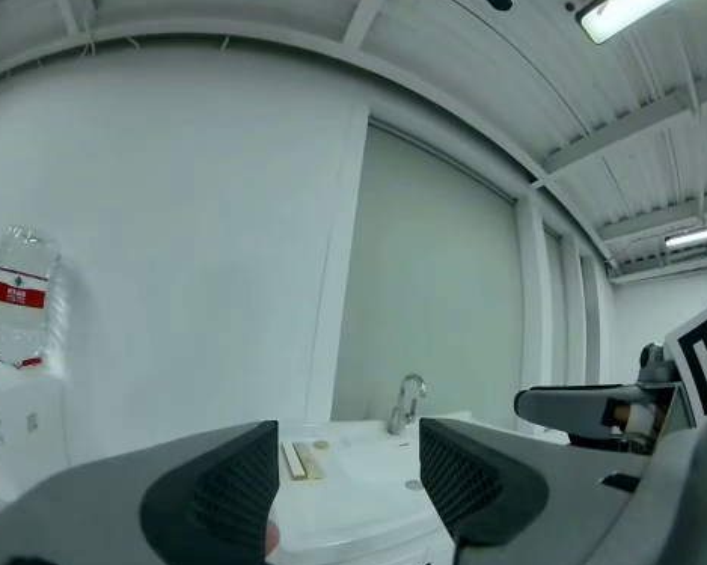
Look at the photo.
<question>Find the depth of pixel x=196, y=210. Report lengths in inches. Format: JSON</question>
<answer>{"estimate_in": 29.2}</answer>
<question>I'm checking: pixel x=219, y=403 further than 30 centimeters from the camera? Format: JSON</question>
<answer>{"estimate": true}</answer>
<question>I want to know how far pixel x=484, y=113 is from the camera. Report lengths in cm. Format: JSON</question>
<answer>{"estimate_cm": 139.4}</answer>
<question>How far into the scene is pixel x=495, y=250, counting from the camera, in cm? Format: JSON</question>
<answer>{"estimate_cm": 156.2}</answer>
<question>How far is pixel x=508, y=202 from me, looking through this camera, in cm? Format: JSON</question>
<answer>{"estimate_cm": 182.7}</answer>
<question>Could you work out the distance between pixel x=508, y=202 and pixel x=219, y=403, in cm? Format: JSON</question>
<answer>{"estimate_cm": 250.5}</answer>
